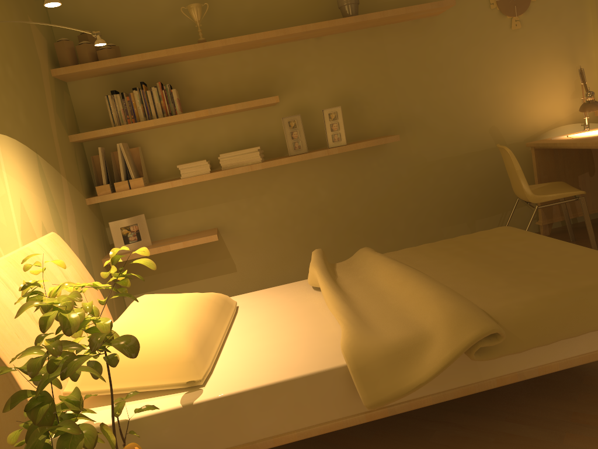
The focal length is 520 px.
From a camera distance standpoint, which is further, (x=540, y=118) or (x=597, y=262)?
(x=540, y=118)

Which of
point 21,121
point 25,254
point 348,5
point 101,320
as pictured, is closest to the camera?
point 101,320

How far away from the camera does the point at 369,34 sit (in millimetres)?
3664

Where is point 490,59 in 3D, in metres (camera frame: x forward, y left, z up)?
(3.82, -1.41, 1.21)

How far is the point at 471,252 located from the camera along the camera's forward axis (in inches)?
95.0

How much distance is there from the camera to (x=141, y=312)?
6.64 ft

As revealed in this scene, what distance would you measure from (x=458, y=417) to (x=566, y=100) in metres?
3.01

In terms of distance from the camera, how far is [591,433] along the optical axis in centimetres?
168

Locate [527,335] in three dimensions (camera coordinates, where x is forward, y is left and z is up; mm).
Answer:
(1659, -731, -354)

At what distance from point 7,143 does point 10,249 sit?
51cm

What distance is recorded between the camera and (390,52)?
12.1 feet

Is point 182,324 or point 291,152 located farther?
point 291,152

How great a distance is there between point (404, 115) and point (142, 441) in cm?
292

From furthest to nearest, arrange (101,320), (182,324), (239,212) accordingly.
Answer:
(239,212) > (182,324) > (101,320)

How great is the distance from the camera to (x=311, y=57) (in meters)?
3.63

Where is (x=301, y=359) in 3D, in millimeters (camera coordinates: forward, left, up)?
(1741, -9, -453)

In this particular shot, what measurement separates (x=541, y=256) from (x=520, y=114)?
2.10 meters

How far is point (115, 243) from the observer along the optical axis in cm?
338

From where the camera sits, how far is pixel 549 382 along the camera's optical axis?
2.01 meters

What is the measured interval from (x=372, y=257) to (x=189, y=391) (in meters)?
1.14

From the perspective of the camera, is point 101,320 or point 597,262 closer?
point 101,320

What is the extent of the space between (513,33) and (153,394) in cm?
354

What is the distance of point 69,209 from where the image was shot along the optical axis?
2.91m
